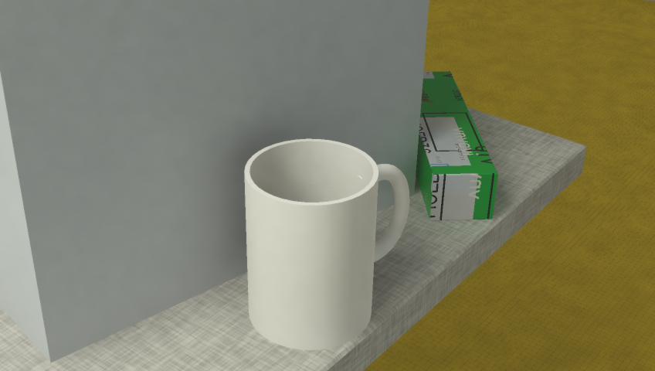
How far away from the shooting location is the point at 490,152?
775 millimetres

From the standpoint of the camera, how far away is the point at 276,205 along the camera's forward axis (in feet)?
1.678

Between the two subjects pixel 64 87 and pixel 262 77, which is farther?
pixel 262 77

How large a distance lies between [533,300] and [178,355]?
1267 mm

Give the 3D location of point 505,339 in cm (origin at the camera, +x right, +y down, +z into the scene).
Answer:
(31.0, 26.8, 162.5)

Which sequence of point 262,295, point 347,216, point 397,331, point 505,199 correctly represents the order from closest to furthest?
point 347,216
point 262,295
point 397,331
point 505,199

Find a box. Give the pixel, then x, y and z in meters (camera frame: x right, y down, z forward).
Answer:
(452,155), at (0.092, -0.022, 0.687)

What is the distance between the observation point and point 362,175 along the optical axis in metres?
0.562

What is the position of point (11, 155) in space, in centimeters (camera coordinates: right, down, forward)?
(-16.2, -1.5, 47.8)

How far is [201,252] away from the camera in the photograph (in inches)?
23.16

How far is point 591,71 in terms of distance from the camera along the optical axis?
2.639 metres

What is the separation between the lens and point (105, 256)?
539 mm

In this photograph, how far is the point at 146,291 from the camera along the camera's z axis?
57.1cm

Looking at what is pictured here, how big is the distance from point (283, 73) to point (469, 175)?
0.554 feet

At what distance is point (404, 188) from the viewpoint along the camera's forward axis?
0.586m

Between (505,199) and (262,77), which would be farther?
(505,199)

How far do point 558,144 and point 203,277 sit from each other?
1.140ft

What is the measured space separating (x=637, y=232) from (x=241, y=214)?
1.502 m
